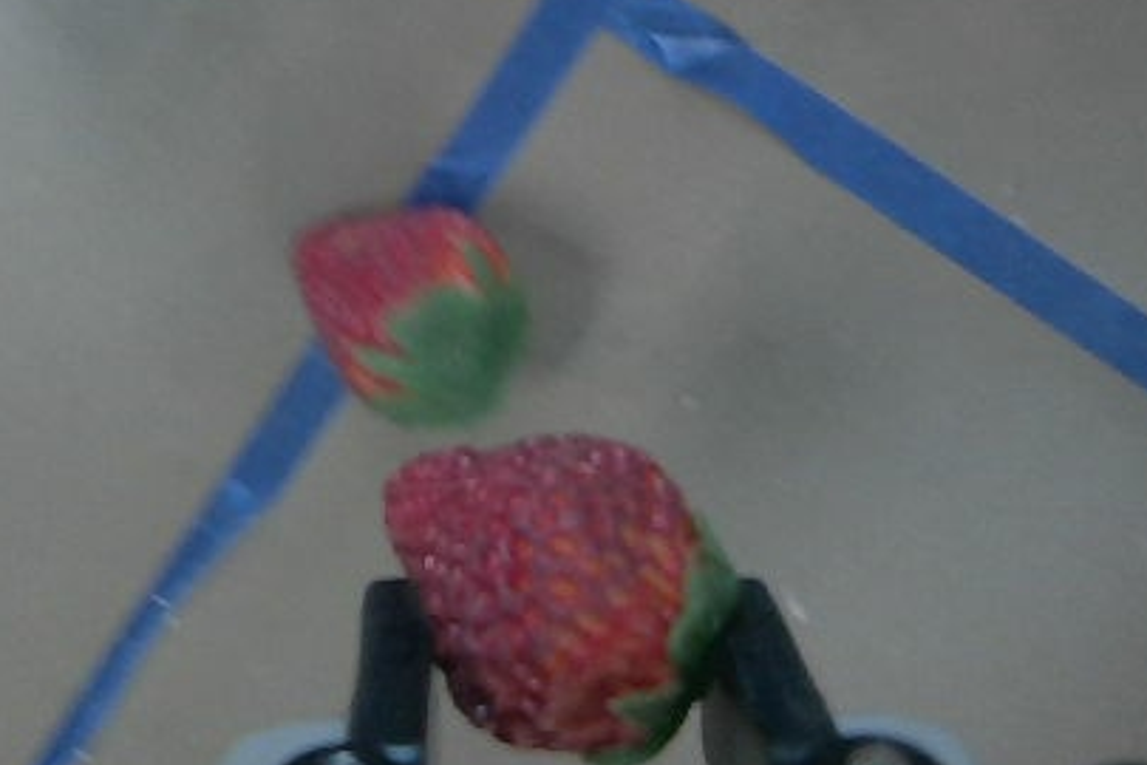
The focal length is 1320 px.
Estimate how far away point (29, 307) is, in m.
0.213
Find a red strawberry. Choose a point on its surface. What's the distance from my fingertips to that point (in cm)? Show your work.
Where the fingertips would meet: at (567, 662), depth ~ 16.0 cm
Red strawberry: at (573, 587), depth ~ 13.2 cm
Forward = object depth - fingertip depth = 13.2 - 16.0 = -2.8 cm
Right of the fingertips ~ -0.2 cm
Down from the fingertips ~ -1.8 cm
Distance = sqrt(forward**2 + right**2 + down**2) = sqrt((-2.8)**2 + (-0.2)**2 + (-1.8)**2) = 3.3 cm
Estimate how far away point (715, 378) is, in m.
0.213
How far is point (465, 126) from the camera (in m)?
0.203
